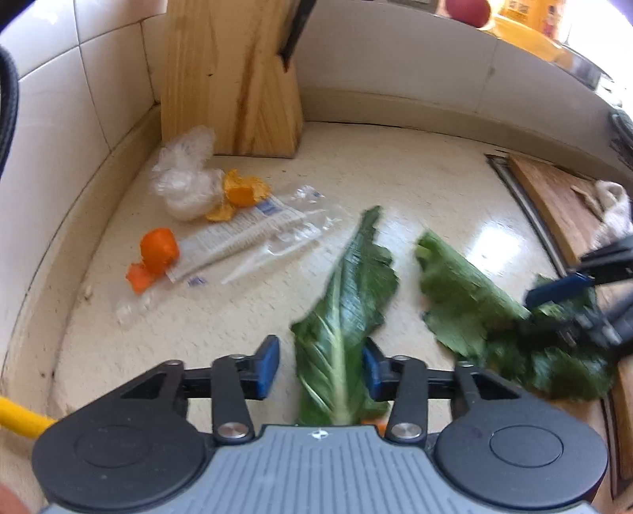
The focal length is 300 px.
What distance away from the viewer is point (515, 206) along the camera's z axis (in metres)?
0.282

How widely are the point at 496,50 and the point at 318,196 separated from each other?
0.323 metres

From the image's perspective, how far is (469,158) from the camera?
33.0 cm

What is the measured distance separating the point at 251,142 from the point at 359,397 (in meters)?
0.270

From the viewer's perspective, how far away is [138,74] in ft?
0.777

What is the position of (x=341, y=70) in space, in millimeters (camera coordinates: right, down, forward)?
(24, -250, 298)

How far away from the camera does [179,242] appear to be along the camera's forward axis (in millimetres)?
209

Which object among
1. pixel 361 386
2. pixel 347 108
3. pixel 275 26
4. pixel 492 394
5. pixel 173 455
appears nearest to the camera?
pixel 173 455

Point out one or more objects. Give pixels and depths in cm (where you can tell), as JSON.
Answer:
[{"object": "dark leaf", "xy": [348, 300], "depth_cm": 13.7}, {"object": "cutting board", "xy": [561, 197], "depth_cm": 26.1}, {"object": "clear printed wrapper", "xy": [253, 237]}, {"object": "wooden knife block", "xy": [234, 79], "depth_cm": 22.4}]

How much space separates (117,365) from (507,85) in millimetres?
528

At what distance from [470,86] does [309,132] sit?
0.764ft

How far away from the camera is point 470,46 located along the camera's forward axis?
0.254 metres

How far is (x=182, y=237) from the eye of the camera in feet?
0.711

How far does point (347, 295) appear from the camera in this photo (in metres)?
0.138

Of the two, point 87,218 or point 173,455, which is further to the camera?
point 87,218

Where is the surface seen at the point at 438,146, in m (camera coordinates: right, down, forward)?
(0.153, -0.168, 0.340)

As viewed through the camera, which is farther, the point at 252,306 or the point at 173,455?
the point at 252,306

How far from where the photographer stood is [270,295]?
19.1cm
